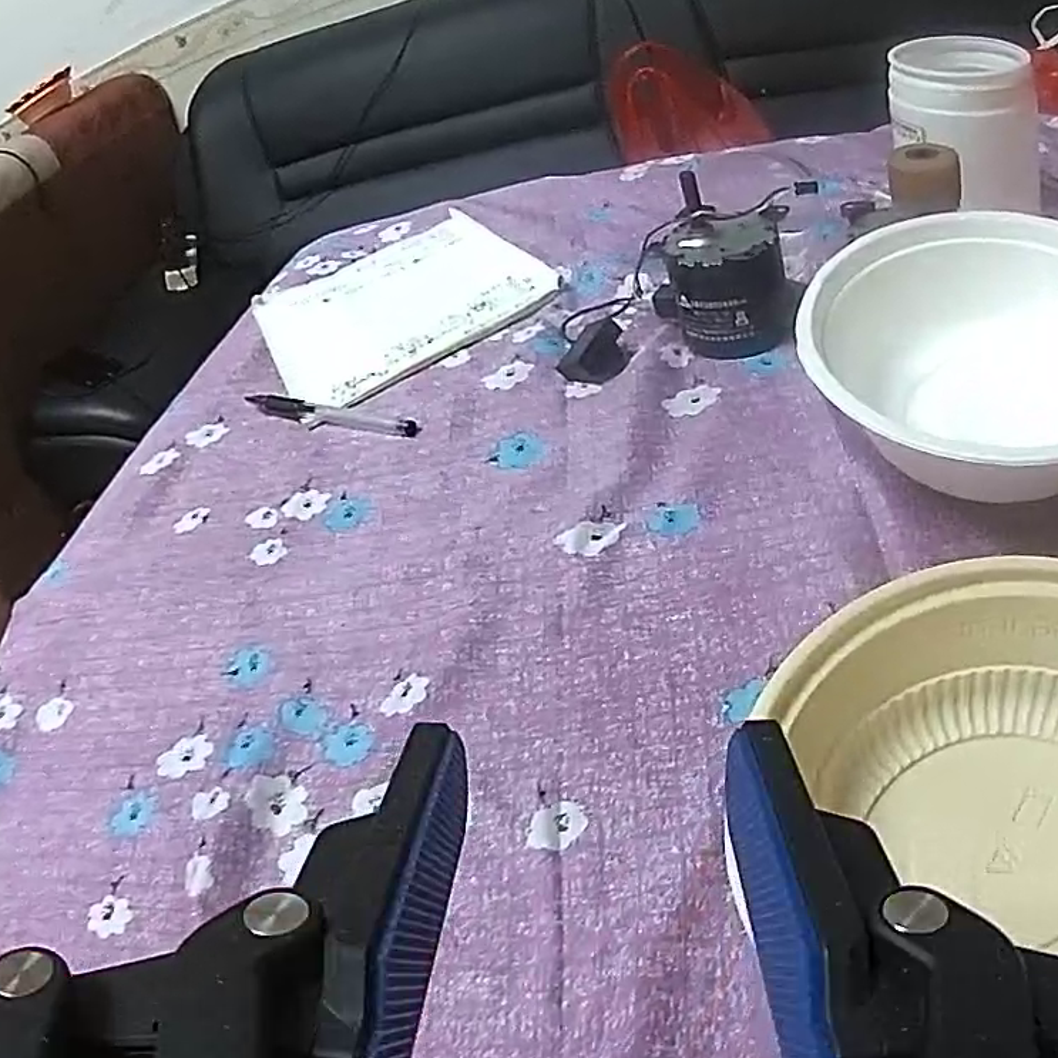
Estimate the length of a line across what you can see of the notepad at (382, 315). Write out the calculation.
Physical size ≈ 17.1 cm
Endpoints: (275, 364), (523, 251)
Apparent size = √((523 - 275)² + (364 - 251)²) = 273 px
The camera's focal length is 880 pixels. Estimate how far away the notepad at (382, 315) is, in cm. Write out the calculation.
Depth = focal length × physical size / apparent size = 880 × 17.1 / 273 = 55.1 cm
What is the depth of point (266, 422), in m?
0.48
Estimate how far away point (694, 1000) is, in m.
0.20
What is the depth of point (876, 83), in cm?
122.4
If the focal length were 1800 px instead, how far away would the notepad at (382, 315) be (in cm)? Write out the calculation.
Depth = focal length × physical size / apparent size = 1800 × 17.1 / 273 = 112.7 cm
